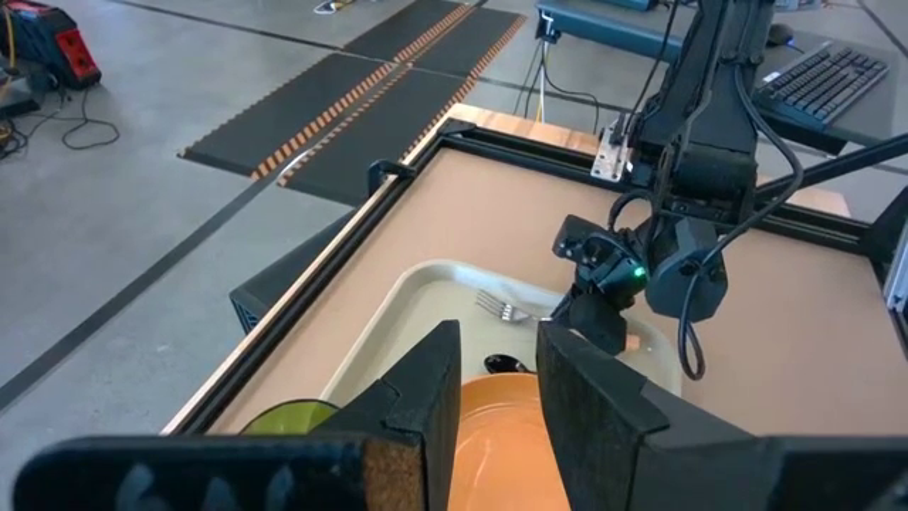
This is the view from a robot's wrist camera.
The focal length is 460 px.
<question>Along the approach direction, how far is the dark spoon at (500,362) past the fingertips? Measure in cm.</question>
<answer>About 36.8cm</answer>
